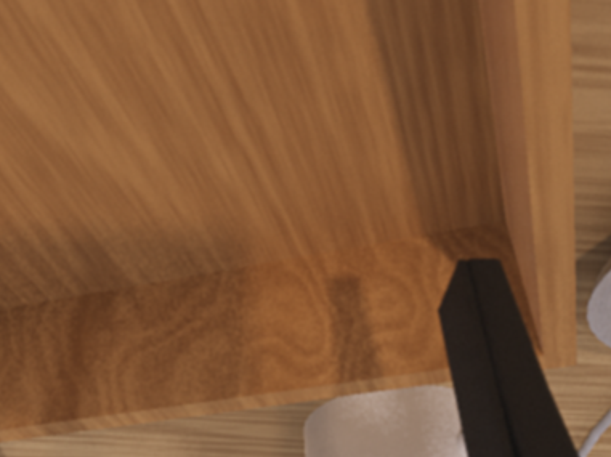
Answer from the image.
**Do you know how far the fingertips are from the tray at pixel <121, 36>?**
Around 6.7 cm.

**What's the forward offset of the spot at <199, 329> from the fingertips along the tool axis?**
Around 4.6 cm.

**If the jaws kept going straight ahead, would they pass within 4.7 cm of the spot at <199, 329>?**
No.

